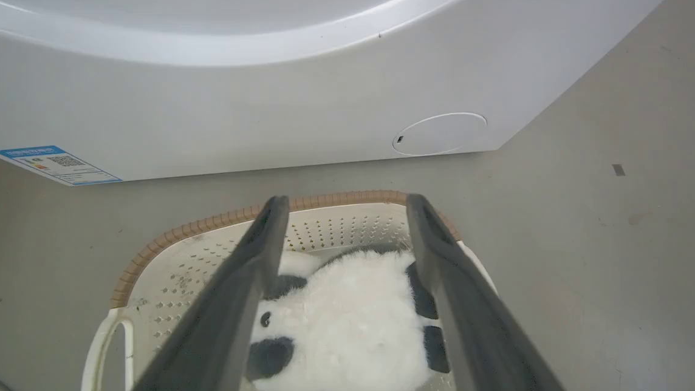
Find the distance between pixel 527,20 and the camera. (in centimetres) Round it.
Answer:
About 20 centimetres.
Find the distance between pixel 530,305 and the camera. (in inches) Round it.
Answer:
It's 15 inches away.
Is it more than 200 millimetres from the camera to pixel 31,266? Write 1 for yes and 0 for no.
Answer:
1
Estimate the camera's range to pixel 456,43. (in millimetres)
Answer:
About 218 millimetres from the camera.
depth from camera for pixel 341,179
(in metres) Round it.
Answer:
0.44 metres from the camera.
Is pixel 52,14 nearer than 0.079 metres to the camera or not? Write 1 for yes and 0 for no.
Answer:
0
